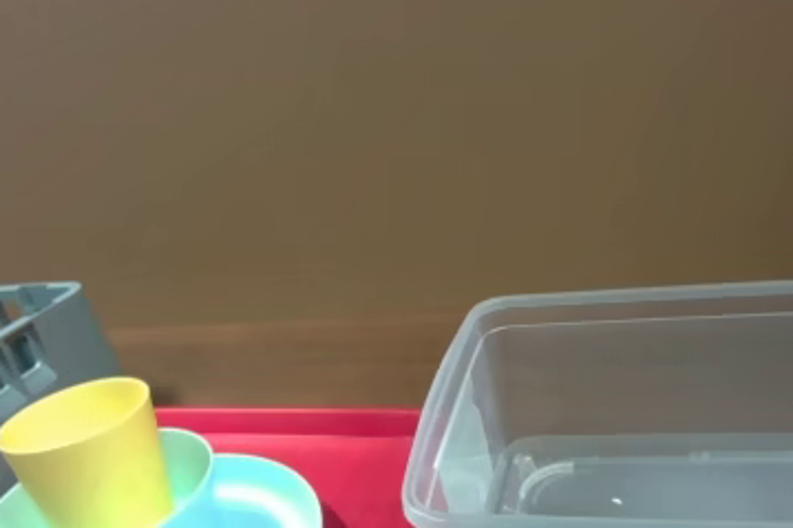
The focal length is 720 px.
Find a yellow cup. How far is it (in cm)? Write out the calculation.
Position in the image: (78, 442)
Opposite edges: (32, 496), (158, 433)
Apparent size = √((158 − 32)² + (496 − 433)²) = 141 px
True size ≈ 6.6 cm
Distance = focal length × true size ÷ apparent size = 720 × 6.6 ÷ 141 = 33.7 cm
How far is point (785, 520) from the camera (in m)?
0.343
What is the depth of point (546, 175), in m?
0.567
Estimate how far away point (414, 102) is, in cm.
56.2
